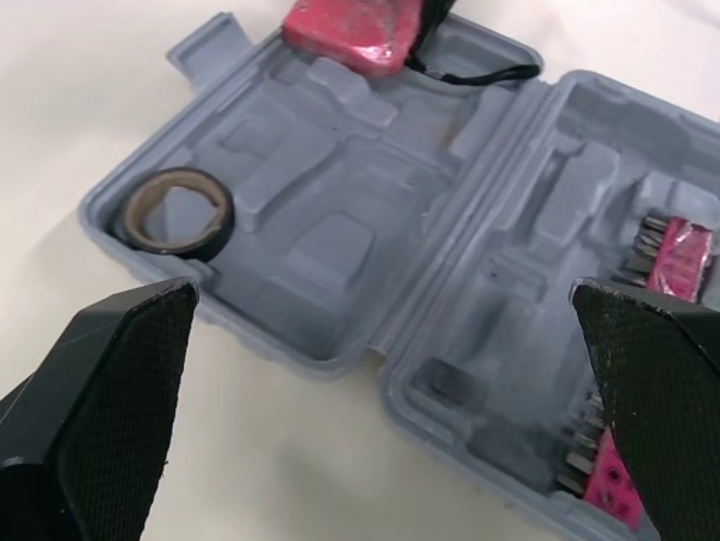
Find the distance between the tape roll at column 176, row 207 and the camera. The z-distance from the camera to the tape roll at column 176, row 207 is 21.0 centimeters.
Find the distance between the tool case at column 350, row 240 and the camera. The z-distance from the camera to the tool case at column 350, row 240 is 21.4 centimeters.
Find the distance between the spot at pixel column 527, row 172 and the camera. The z-distance from the camera to the spot at pixel column 527, row 172 is 23.1 centimeters.
Find the distance between the spot at pixel column 527, row 118 and the camera. The z-distance from the camera to the spot at pixel column 527, row 118 is 24.4 centimeters.
Find the distance between the spot at pixel column 475, row 475 and the camera. The z-distance from the camera to the spot at pixel column 475, row 475 is 16.0 centimeters.
Find the distance between the spot at pixel column 271, row 113 and the camera. The z-distance from the camera to the spot at pixel column 271, row 113 is 24.4 centimeters.
